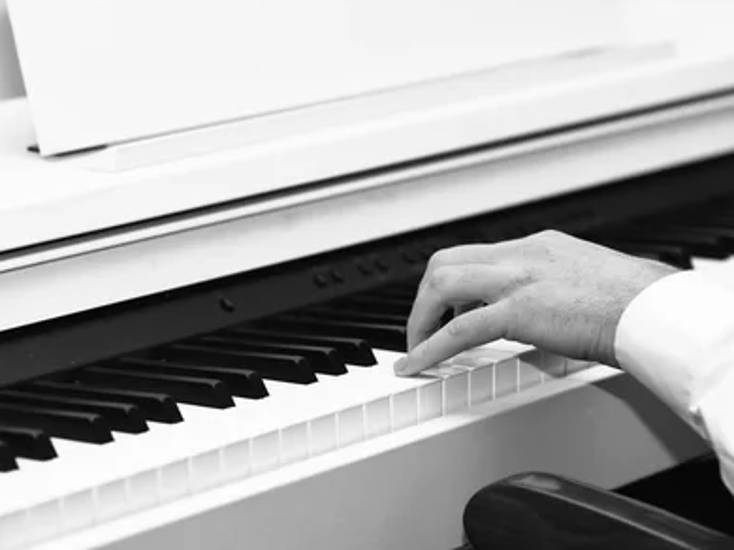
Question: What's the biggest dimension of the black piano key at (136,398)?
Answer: about 0.09 metres

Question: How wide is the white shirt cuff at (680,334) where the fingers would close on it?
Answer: about 0.07 metres

